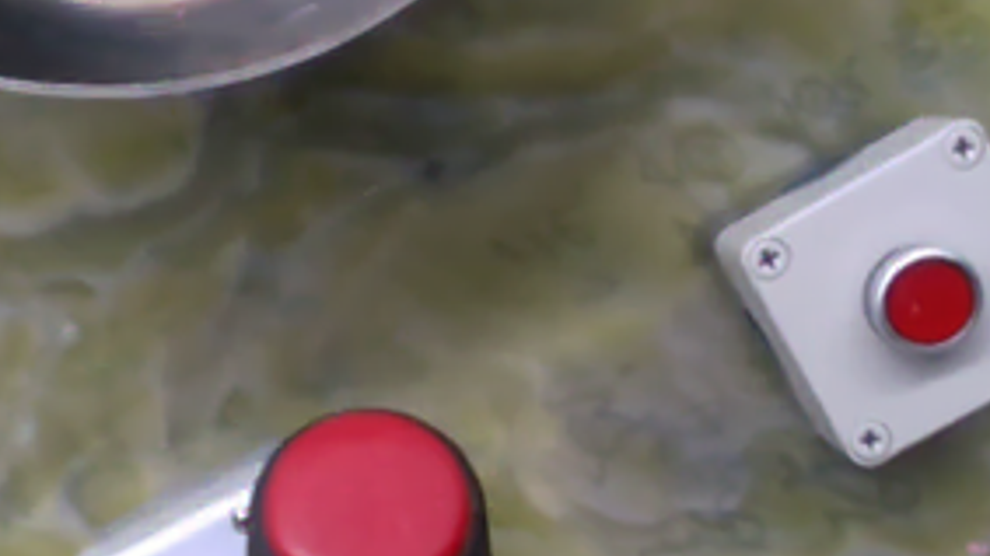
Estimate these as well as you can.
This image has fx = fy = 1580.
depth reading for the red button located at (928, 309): 43cm
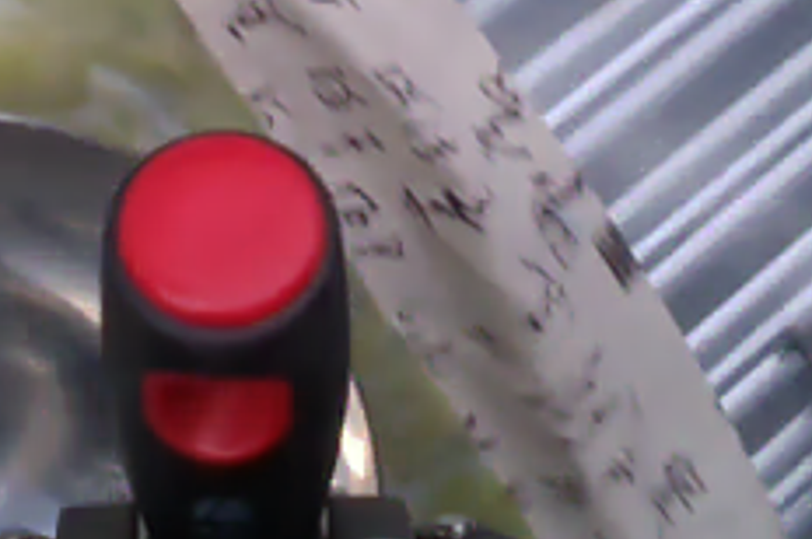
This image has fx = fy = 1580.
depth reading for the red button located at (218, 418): 13cm
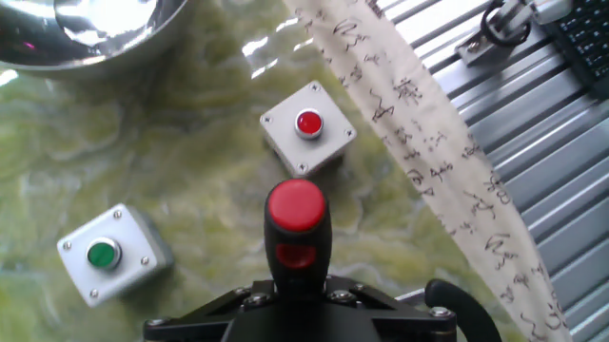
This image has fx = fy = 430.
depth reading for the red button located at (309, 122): 42cm
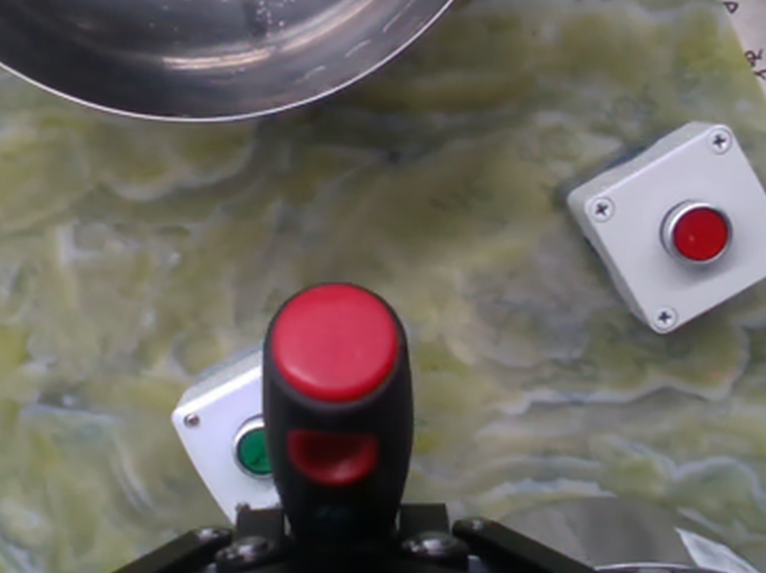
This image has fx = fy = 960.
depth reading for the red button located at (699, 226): 43cm
